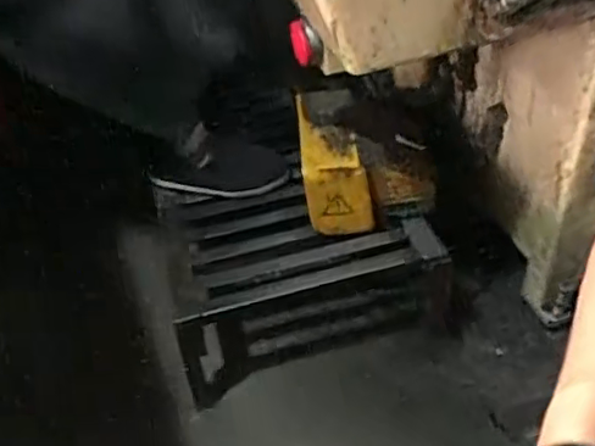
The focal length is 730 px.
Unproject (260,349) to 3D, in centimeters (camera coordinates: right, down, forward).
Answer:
(-7.1, 24.2, 139.3)

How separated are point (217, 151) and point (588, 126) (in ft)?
2.225

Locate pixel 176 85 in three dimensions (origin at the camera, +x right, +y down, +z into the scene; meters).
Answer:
(-0.212, -0.240, 1.267)

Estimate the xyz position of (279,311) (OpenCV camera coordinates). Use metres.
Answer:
(-0.035, 0.172, 1.415)

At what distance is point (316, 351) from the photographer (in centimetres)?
141.1

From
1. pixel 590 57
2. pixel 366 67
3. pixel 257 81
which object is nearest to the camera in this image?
pixel 366 67

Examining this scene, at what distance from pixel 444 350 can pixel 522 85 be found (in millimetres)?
553

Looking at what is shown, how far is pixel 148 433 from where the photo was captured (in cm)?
132.5

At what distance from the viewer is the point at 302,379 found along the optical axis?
140.8cm

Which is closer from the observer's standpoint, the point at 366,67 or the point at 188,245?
the point at 366,67

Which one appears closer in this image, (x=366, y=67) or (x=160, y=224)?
(x=366, y=67)

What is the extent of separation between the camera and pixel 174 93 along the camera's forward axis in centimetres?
128.4

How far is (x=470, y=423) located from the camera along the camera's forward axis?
1.458 meters

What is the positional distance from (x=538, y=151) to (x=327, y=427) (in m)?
0.656

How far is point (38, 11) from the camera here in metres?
1.157

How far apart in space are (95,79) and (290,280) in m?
0.484

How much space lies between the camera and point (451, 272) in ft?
4.722

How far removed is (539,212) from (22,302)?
906 mm

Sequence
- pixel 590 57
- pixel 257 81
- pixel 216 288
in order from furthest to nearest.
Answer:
pixel 257 81 > pixel 216 288 > pixel 590 57

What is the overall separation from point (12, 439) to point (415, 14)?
3.169 feet

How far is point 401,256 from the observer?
1.245m

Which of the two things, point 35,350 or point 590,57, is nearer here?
point 590,57

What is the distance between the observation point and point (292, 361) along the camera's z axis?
4.569 feet
